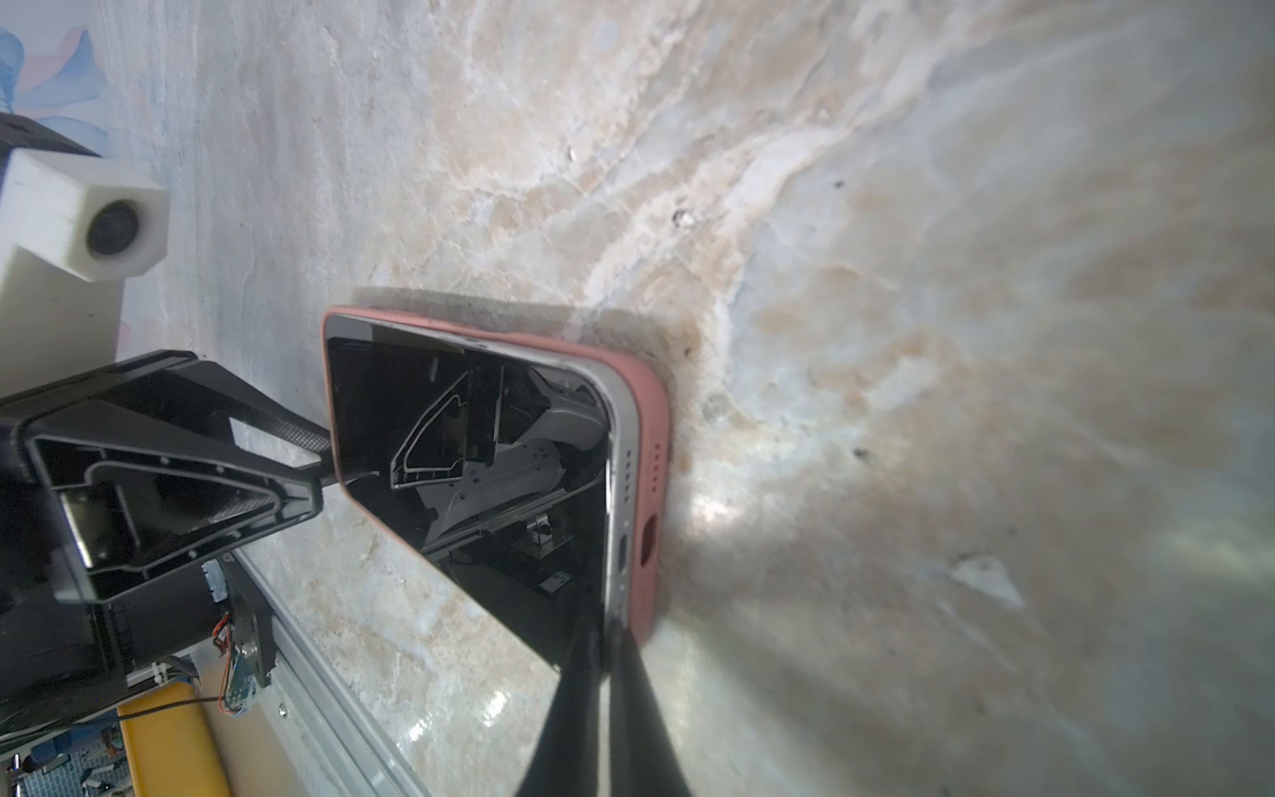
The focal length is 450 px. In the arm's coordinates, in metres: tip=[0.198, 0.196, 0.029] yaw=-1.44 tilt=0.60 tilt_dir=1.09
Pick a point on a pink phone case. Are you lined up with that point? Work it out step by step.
Pink phone case: at (648, 391)
Going straight down, the gripper lands at: (634, 611)
Gap right in the picture ≈ 0.006 m
Gap up in the picture ≈ 0.052 m
Picture right, in the arm's axes = (cos(yaw), sin(yaw)) = (cos(-1.44), sin(-1.44)) = (0.130, -0.991)
Picture up, in the arm's axes = (-sin(yaw), cos(yaw)) = (0.991, 0.130)
Move = gap right × picture right + gap up × picture up = 0.006 × (0.130, -0.991) + 0.052 × (0.991, 0.130) = (0.052, 0.001) m
New position = tip + move = (0.198, 0.196) + (0.052, 0.001) = (0.250, 0.197) m
Length of the move = √(0.052² + 0.001²) = 0.052 m
Lined up (within 0.02 m)? 0.052 ≥ 0.02, so no
